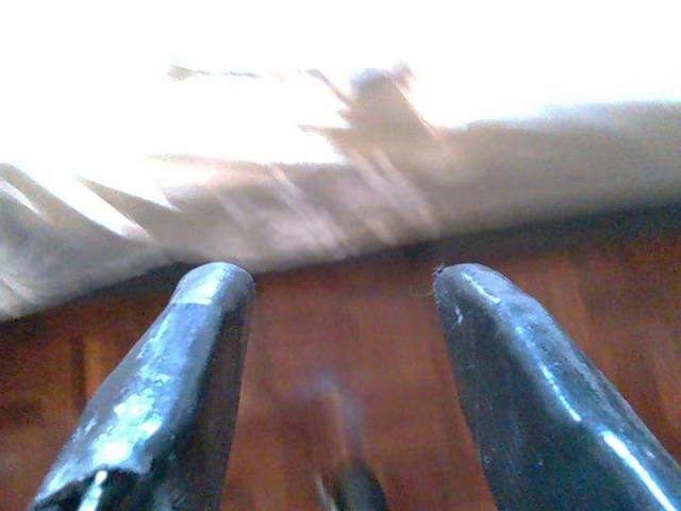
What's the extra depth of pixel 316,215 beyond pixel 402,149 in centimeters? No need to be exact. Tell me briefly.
Subtracting the depth of pixel 402,149 from that of pixel 316,215 gives 7 cm.

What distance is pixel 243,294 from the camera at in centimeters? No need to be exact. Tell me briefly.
From where the picture was taken, pixel 243,294 is about 9 cm away.

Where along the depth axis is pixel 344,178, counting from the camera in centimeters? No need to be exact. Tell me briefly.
Measured from the camera, pixel 344,178 is 35 cm away.

